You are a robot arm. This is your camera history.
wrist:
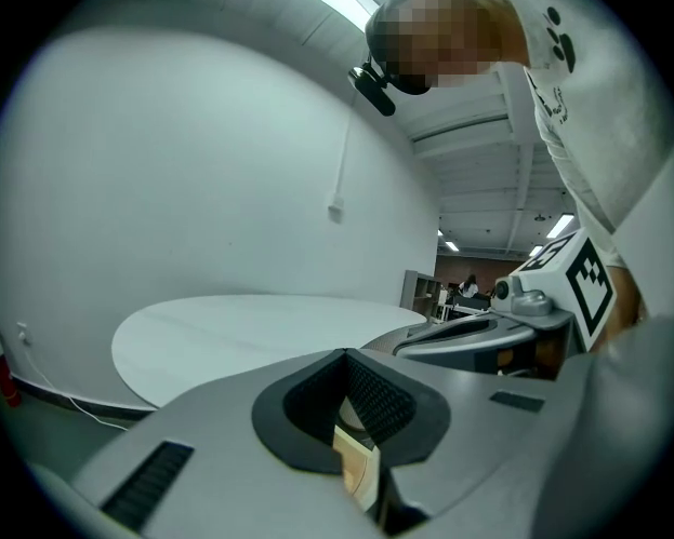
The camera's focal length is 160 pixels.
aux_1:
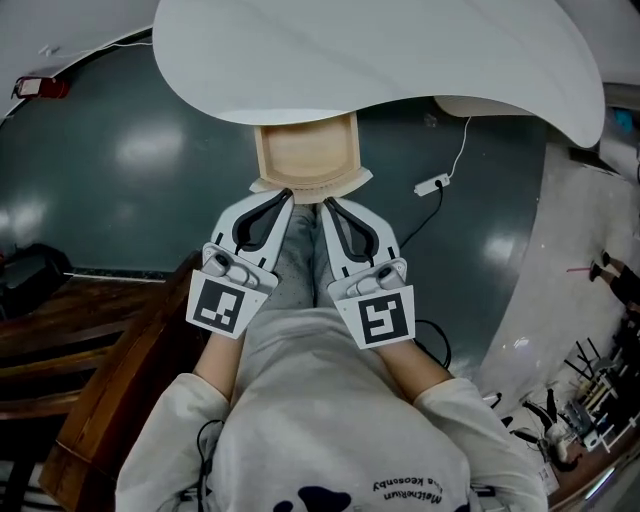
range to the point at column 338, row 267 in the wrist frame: 105 cm.
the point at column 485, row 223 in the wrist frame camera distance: 289 cm.
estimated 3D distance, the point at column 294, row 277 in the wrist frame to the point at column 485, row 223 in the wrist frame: 431 cm.
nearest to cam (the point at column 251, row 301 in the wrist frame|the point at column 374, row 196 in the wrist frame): The point at column 251, row 301 in the wrist frame.
